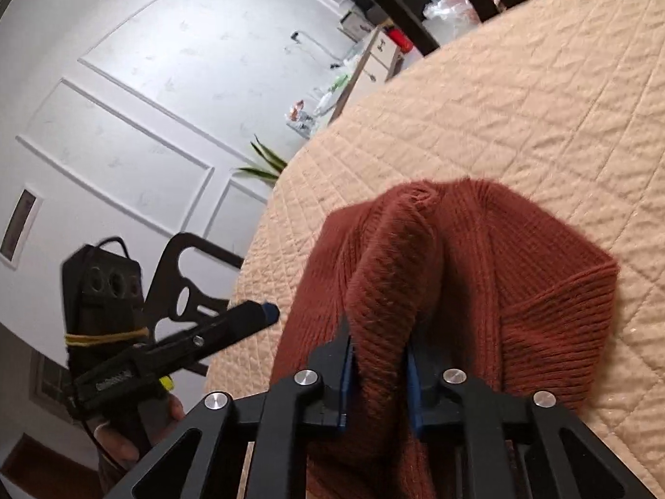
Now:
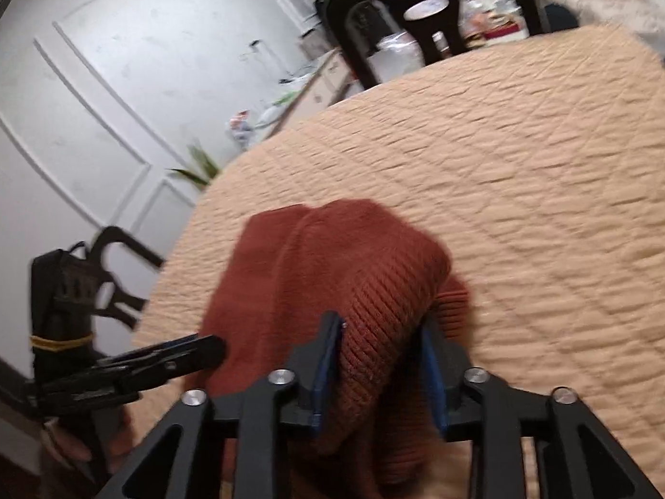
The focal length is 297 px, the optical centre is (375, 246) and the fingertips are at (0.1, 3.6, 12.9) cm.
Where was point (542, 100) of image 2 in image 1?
[628, 41]
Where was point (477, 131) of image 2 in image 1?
[572, 78]
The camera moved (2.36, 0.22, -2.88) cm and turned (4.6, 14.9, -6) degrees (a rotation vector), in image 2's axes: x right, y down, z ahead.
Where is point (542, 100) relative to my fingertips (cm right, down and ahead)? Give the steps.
In image 1: (628, 41)
Lens distortion: too large to triangulate
Depth ≈ 20.7 cm
Right of the camera ≈ 14.7 cm
Down from the camera ≈ -12.9 cm
Offset = (right, down, depth) − fingertips = (14.7, -12.9, 20.7) − (0.1, 3.6, 12.9) = (14.6, -16.5, 7.8) cm
Would the fingertips close on that exact spot? no
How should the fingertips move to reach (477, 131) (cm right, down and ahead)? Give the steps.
In image 1: (572, 78)
Lens distortion: too large to triangulate
Depth ≈ 22.7 cm
Right of the camera ≈ 8.7 cm
Down from the camera ≈ -9.8 cm
Offset = (right, down, depth) − fingertips = (8.7, -9.8, 22.7) − (0.1, 3.6, 12.9) = (8.6, -13.4, 9.8) cm
Would the fingertips close on that exact spot? no
